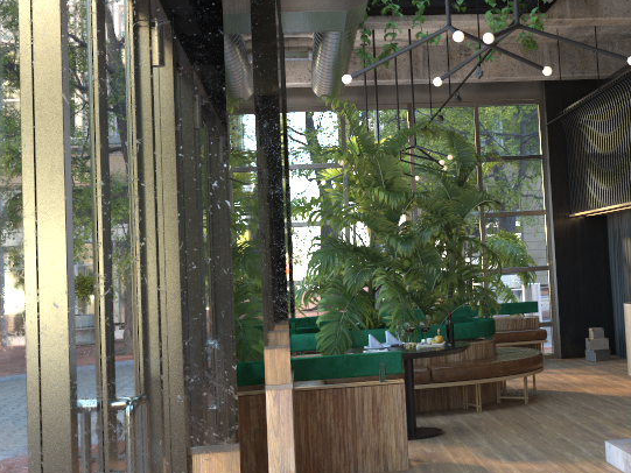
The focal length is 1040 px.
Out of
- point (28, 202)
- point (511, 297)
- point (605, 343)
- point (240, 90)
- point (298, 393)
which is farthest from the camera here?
point (511, 297)

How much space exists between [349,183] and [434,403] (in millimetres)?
5103

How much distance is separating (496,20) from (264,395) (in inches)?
328

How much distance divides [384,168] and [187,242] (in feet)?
31.1

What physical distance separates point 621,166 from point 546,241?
279 centimetres

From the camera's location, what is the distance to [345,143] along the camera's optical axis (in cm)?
1477

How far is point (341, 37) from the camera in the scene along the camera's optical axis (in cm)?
920

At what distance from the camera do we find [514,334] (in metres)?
14.1

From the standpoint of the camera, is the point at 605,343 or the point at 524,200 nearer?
the point at 605,343

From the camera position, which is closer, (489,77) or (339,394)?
(339,394)

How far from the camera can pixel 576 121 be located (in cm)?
1402

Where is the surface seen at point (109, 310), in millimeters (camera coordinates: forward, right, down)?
(1563, -292, 105)

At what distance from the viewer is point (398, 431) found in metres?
7.50

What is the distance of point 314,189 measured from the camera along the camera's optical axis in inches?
583

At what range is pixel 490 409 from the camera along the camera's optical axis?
1014 cm

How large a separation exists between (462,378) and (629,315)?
11.1 feet

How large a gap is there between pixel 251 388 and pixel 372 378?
317 inches

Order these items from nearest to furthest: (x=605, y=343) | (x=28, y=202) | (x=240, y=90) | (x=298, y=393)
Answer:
(x=28, y=202) → (x=240, y=90) → (x=298, y=393) → (x=605, y=343)

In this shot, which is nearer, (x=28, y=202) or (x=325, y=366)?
(x=28, y=202)

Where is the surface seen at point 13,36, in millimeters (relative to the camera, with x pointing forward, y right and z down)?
(1574, -433, -292)

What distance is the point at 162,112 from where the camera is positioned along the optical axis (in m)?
1.57

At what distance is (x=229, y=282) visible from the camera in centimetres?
156

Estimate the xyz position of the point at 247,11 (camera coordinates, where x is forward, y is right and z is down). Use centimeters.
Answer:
(246, -16, -53)
